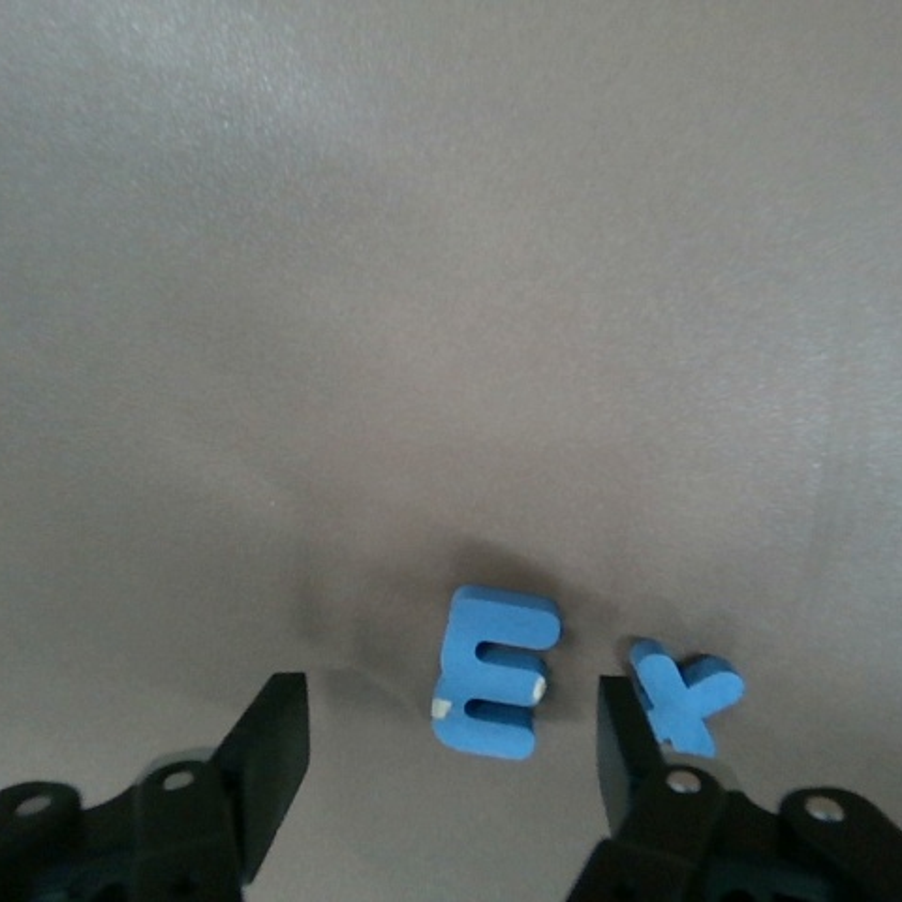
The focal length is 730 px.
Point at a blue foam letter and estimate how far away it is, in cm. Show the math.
Position in the image: (487, 694)
Edge pixels: (476, 752), (511, 592)
Size in the image = √((511 - 476)² + (752 - 592)²) = 164 px
Real size ≈ 3.7 cm
Distance = focal length · real size / size in the image = 730 · 3.7 / 164 = 16.5 cm
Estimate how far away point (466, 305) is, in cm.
14.7
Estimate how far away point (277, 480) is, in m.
0.154
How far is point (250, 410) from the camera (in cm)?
15.1
